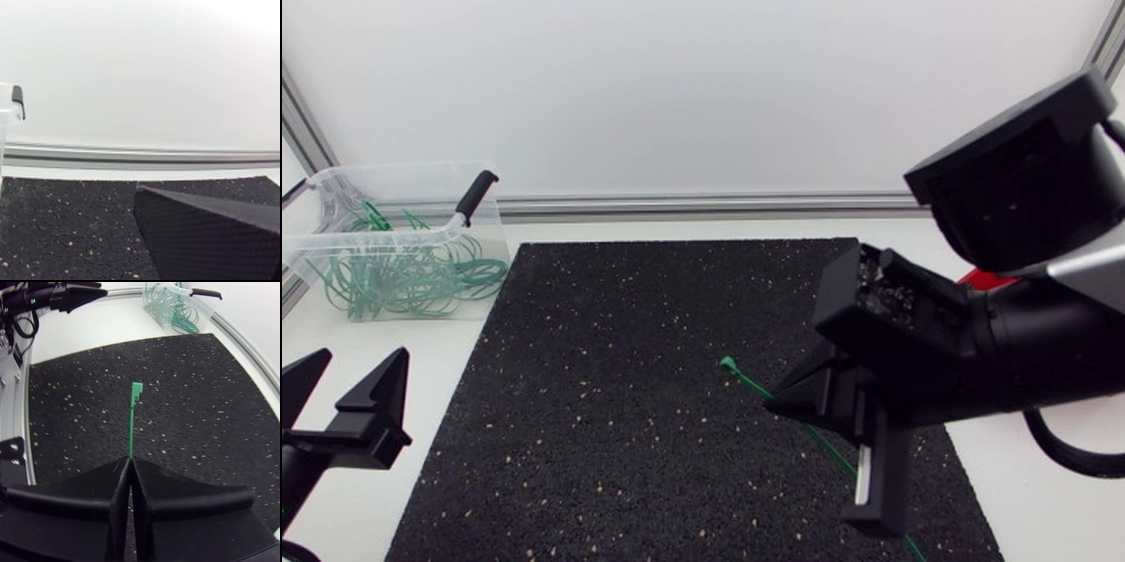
deeper object, the surface at <62, 201> vs the surface at <59, 234>:
the surface at <62, 201>
distance from the surface at <147, 61> to the surface at <239, 53>:
0.266 m
est. distance the surface at <145, 19> to the surface at <62, 201>:
0.414 m
the surface at <245, 53> distance from lens:
0.754 m
straight-line distance the surface at <132, 233> to the surface at <59, 234>:
0.100 m
nearest to cam (the surface at <145, 19>|the surface at <239, 53>):
the surface at <145, 19>
